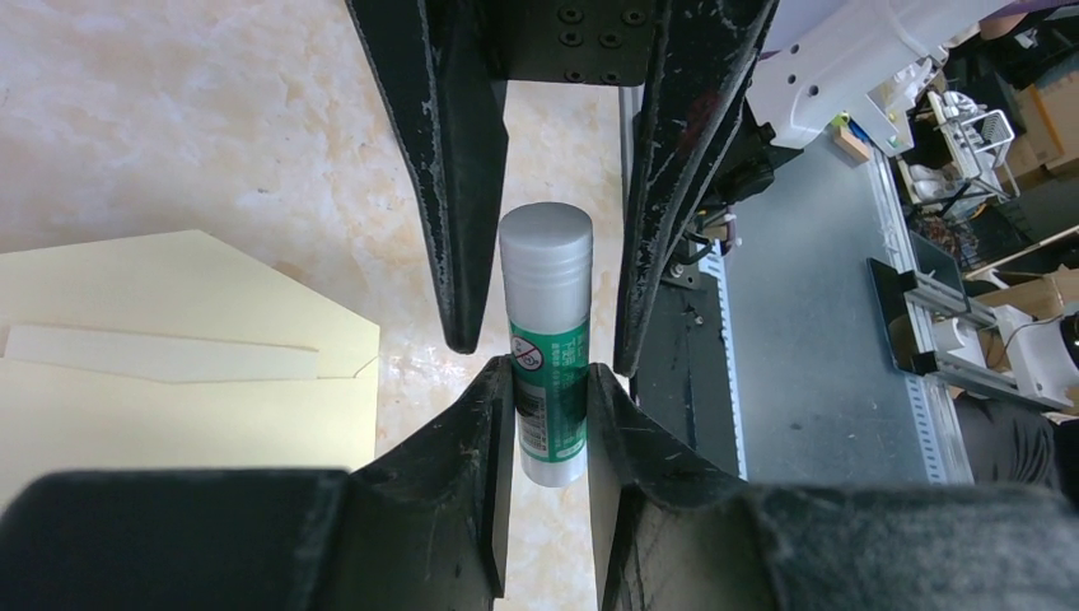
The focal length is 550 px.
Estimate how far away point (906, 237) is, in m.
0.886
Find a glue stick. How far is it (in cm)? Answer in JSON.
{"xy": [545, 232], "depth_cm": 11.1}
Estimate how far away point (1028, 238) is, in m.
3.333
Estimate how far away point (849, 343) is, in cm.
68.0
